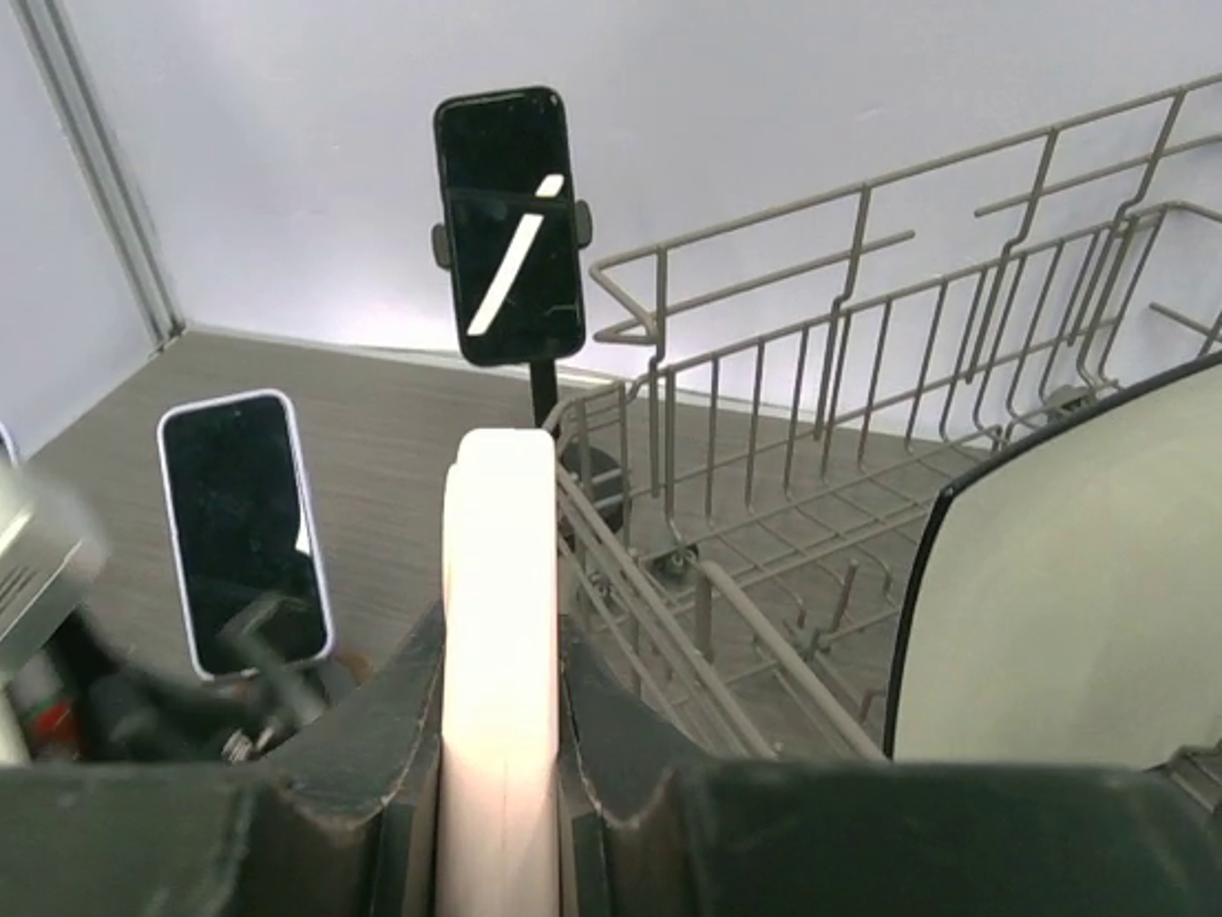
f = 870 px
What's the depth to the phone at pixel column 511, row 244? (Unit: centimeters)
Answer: 49.2
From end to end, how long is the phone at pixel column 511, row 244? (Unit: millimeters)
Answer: 148
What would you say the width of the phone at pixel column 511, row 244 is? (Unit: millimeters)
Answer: 73
